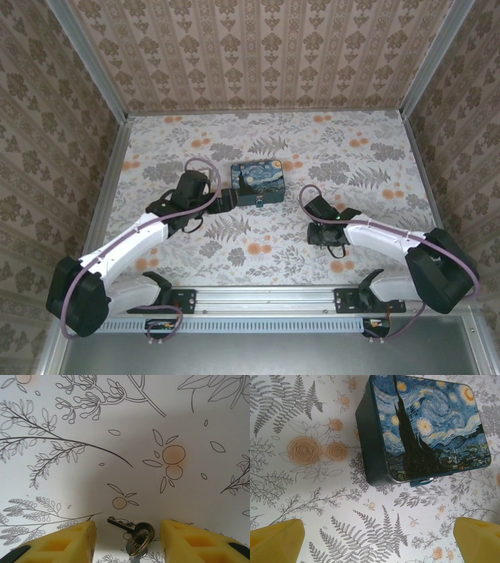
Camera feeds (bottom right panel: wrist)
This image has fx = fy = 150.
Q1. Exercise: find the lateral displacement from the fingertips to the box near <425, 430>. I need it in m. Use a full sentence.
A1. Taken left-right from the claw, the box near <425, 430> is located 0.057 m right.

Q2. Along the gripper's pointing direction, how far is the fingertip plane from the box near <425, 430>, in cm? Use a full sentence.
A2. The along-axis distance from the fingertips to the box near <425, 430> works out to 11.5 cm.

